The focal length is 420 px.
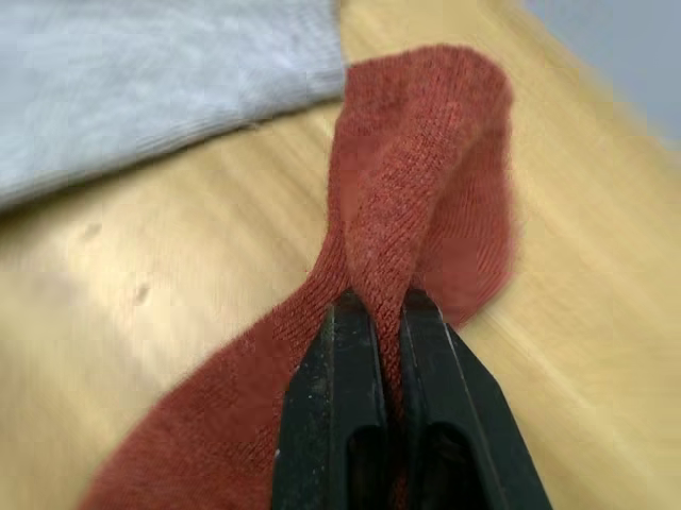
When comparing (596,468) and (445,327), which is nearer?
(445,327)

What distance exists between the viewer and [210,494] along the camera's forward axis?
8.5 cm

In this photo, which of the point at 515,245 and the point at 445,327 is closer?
the point at 445,327

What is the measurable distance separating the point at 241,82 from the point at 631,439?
0.549 ft

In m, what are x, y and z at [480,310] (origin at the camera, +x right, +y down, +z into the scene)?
(0.041, 0.017, 0.122)

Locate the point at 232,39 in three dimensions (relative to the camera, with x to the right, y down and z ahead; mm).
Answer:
(-37, -73, 141)

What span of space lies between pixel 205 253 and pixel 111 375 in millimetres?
39

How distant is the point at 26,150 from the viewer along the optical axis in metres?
0.115

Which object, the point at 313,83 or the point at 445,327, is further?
the point at 313,83

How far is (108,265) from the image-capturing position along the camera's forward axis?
4.45 inches

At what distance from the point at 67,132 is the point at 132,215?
0.031 metres

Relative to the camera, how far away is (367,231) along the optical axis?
0.088 metres

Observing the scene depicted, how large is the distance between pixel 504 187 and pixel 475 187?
0.047 ft

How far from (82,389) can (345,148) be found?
0.293 feet

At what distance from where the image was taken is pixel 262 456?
8.8 centimetres

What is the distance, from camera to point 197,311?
111 mm

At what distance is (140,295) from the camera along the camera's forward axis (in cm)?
11.1

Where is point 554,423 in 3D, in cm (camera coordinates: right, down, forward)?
(6.5, 5.2, 12.4)

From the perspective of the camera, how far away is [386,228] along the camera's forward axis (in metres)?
0.087

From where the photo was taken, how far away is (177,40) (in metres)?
0.137
